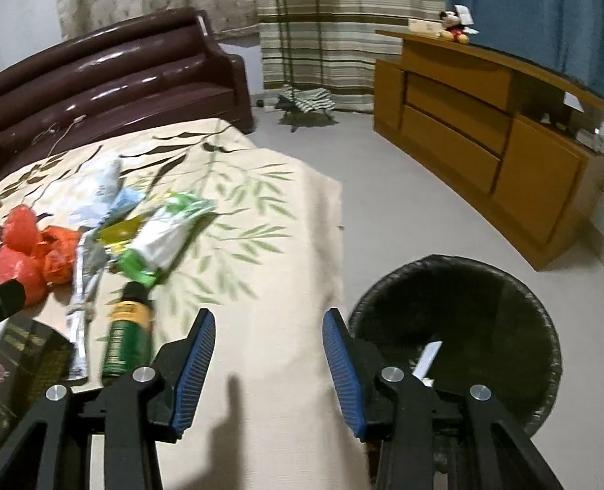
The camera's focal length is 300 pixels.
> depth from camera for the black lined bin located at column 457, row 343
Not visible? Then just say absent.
0.359 metres
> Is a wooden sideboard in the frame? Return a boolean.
true
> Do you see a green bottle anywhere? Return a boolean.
true
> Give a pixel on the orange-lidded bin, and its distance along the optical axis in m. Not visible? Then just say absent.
absent
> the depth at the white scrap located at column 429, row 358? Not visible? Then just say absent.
0.366 metres
